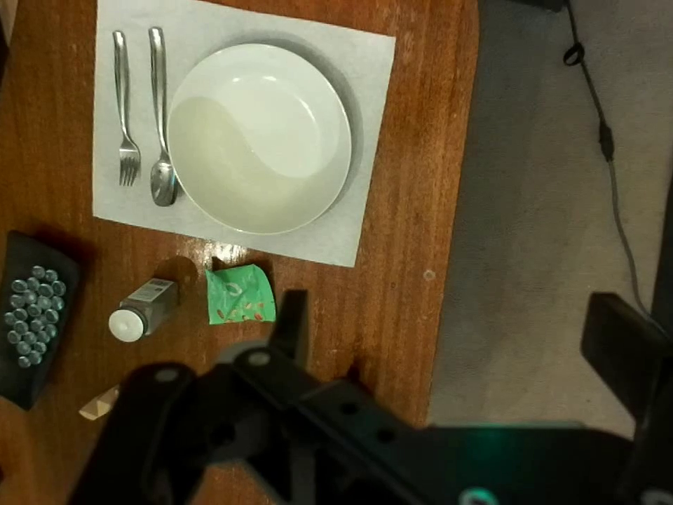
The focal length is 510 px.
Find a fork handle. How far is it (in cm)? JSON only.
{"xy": [120, 64], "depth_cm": 61.5}
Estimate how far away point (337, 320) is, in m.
0.687
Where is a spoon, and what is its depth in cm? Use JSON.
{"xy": [164, 184], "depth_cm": 65.3}
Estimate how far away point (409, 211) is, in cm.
63.5
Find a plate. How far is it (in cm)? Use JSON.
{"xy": [261, 142], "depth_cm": 62.3}
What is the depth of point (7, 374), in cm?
72.8
